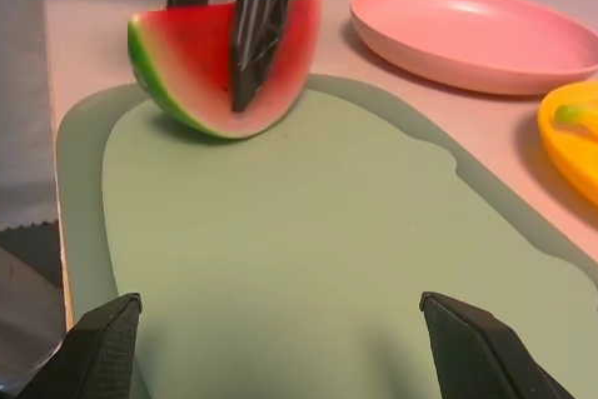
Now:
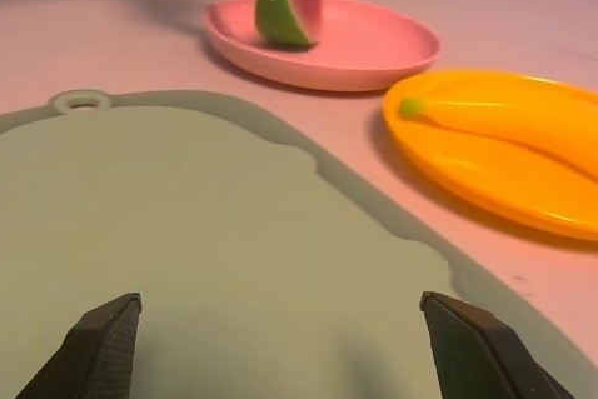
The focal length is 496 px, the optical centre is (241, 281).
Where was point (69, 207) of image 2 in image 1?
[210, 174]
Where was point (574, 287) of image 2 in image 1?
out of view
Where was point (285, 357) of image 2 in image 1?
[411, 350]
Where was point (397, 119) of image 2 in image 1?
[551, 126]
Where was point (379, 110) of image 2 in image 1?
[533, 116]
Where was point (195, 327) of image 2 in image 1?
[323, 306]
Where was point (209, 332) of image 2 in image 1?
[336, 313]
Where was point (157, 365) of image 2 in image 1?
[284, 336]
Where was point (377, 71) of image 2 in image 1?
[534, 75]
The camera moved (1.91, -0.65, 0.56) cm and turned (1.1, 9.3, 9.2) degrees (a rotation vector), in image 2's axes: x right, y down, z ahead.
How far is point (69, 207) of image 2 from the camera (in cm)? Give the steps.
In image 1: (210, 174)
Lens distortion: small
With the camera's turn undone = (210, 174) rotated by (-1.1, -9.3, -9.2) degrees = (112, 194)
Shift in x = 112 - 69 = 43 px
Pixels from centre = 112 - 241 = -129 px
Depth = (focal length * move right - pixels from centre * move ahead) / shift = (496 * 1.91 - (-129) * 0.56) / 43 = (947.36 - (-72.24)) / 43 = 1019.6 / 43 = 23.7 cm
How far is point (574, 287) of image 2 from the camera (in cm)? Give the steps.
In image 1: out of view, so can't triangulate
Depth ≈ 21.6 cm
